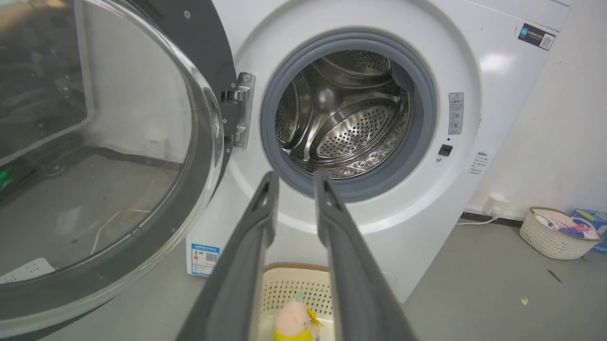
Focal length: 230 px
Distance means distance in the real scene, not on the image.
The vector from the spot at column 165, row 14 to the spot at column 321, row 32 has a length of 23.1 cm.
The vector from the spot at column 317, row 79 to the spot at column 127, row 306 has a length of 79.3 cm.
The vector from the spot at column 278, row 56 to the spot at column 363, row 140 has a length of 50.2 cm.
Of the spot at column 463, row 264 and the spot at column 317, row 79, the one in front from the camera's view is the spot at column 317, row 79.
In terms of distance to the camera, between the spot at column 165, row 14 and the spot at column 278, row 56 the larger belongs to the spot at column 278, row 56.
